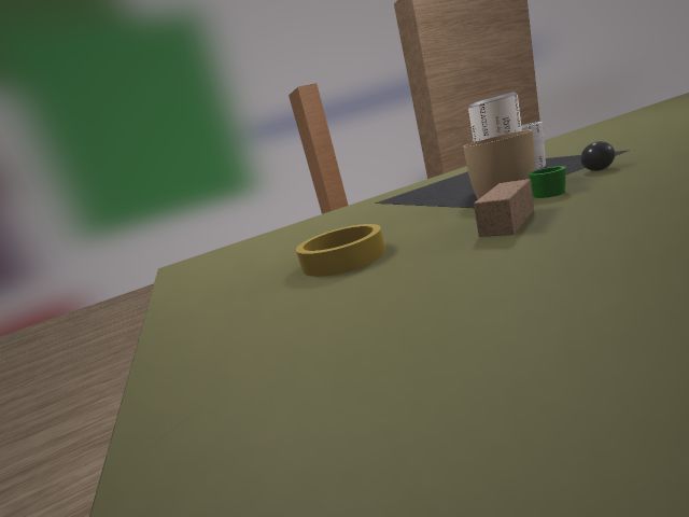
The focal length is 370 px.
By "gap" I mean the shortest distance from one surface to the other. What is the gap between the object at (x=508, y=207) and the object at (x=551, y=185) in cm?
4.7

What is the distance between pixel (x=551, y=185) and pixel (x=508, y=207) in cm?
12.9

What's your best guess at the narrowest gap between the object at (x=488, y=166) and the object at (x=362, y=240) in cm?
16.1

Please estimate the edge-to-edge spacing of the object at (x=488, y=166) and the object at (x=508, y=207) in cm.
5.9

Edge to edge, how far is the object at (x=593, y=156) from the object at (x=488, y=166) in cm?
6.5

